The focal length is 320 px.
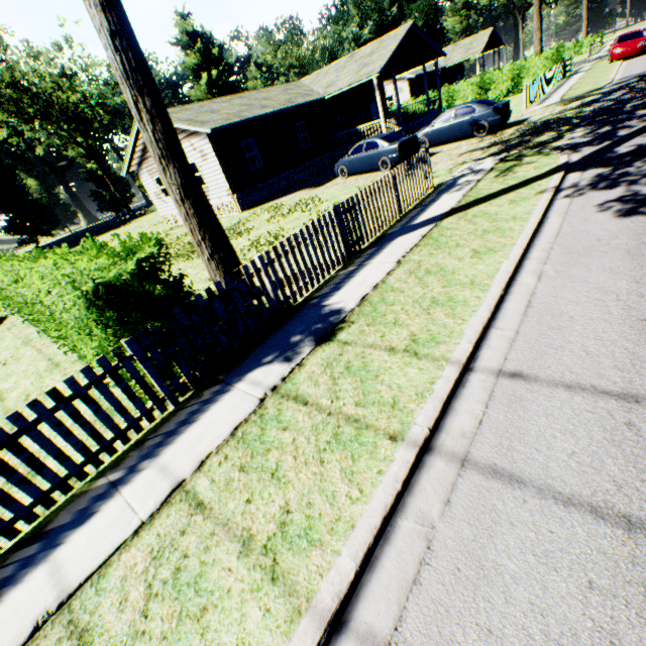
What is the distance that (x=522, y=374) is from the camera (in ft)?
11.4

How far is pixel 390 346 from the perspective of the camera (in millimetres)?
4391

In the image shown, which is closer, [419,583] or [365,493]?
[419,583]

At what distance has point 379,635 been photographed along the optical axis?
2.12 m

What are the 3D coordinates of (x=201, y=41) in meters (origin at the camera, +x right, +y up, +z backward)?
(-19.82, 45.80, -52.62)

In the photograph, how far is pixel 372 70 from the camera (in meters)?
20.2

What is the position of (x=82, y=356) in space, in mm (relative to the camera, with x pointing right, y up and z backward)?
(-4783, -672, -6418)

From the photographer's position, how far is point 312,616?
2213 millimetres

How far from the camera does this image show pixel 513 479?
264 centimetres

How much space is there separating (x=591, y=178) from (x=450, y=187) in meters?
3.53

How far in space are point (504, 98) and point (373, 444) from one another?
37.0 metres

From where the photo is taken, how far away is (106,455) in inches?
177

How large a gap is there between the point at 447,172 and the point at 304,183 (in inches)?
503

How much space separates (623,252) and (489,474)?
4253 millimetres

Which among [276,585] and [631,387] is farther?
[631,387]

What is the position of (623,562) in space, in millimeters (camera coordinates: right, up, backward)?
(1898, -1515, -2041)

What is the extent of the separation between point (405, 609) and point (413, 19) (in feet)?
235

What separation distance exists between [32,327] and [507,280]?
1540 cm

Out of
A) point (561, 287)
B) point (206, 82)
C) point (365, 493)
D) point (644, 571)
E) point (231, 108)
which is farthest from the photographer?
point (206, 82)

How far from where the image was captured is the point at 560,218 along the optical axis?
246 inches

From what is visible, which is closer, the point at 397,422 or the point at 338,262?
the point at 397,422

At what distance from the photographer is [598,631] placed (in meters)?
1.84

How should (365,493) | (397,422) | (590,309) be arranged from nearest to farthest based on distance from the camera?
(365,493) → (397,422) → (590,309)
